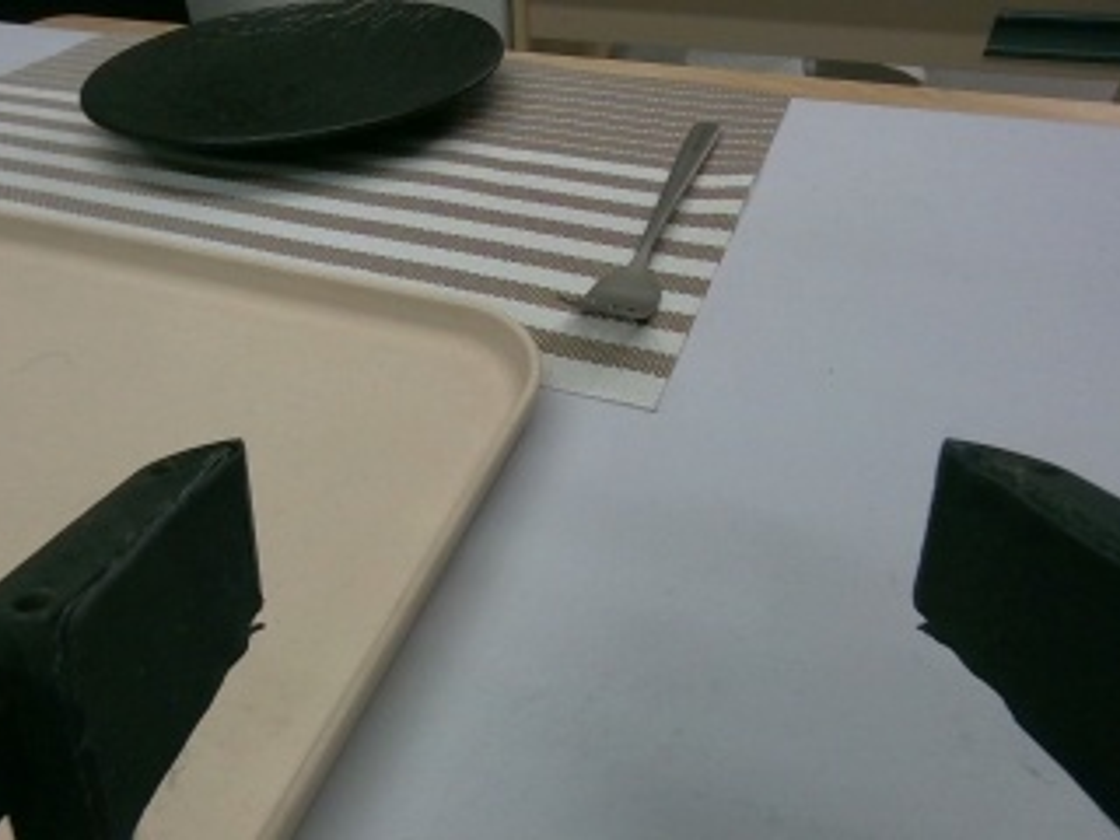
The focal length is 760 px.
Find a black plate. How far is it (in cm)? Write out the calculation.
Location: (309, 71)
Opposite edges: (86, 108), (500, 39)
Apparent span = √((500 − 86)² + (108 − 39)²) = 420 px
Physical span ≈ 20.2 cm
Distance from the camera = focal length × physical span / apparent span = 760 × 20.2 / 420 = 36.6 cm
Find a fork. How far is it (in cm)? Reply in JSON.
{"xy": [624, 295], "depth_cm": 25.2}
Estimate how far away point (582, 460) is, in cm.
20.1
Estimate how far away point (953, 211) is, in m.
0.289
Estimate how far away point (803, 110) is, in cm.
36.5
